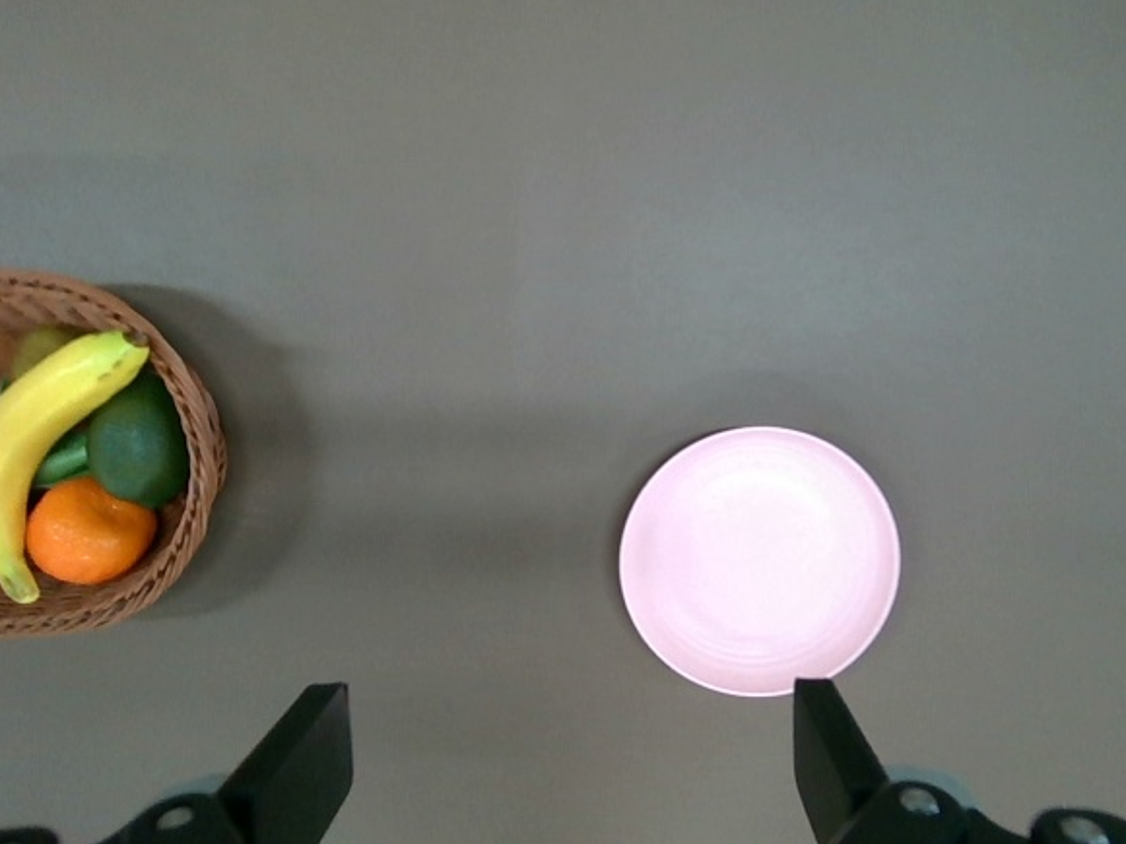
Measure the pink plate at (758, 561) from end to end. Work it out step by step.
Actual span ≈ 19.7 cm
Edge pixels: (620, 561), (897, 561)
Span in the image = 897 - 620 = 277 px
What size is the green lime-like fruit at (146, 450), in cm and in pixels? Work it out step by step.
Actual span ≈ 7.2 cm
Edge pixels: (107, 404), (181, 491)
Span in the image = sqrt((181 - 107)^2 + (491 - 404)^2) = 114 px
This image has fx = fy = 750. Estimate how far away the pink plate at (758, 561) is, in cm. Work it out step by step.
Distance from the camera = focal length * actual span / span in the image = 750 * 19.7 / 277 = 53.3 cm
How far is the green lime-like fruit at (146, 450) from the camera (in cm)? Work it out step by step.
Distance from the camera = focal length * actual span / span in the image = 750 * 7.2 / 114 = 47.4 cm
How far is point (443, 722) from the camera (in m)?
0.577
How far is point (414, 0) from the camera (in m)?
0.518
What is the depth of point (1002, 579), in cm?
55.2
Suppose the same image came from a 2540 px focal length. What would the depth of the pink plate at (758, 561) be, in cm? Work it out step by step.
Distance from the camera = focal length * actual span / span in the image = 2540 * 19.7 / 277 = 180.6 cm
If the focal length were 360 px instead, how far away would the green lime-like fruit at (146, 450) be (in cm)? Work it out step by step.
Distance from the camera = focal length * actual span / span in the image = 360 * 7.2 / 114 = 22.7 cm
